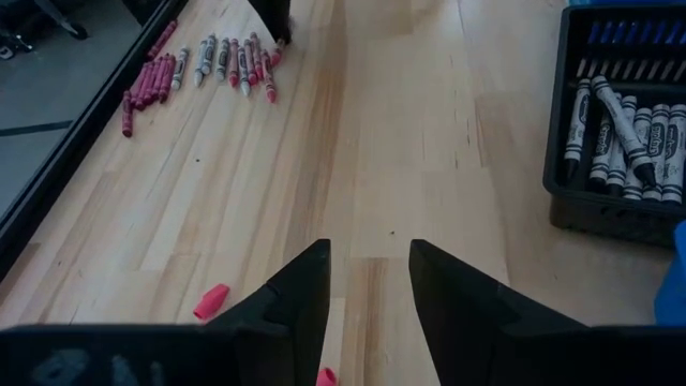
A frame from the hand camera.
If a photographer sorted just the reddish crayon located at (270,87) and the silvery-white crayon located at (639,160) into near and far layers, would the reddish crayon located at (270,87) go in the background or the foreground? the background
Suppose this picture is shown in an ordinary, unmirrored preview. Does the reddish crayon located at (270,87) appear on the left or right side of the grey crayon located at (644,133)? left
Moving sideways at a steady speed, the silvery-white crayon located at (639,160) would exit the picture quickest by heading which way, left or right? right
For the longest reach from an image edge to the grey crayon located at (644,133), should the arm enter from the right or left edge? left
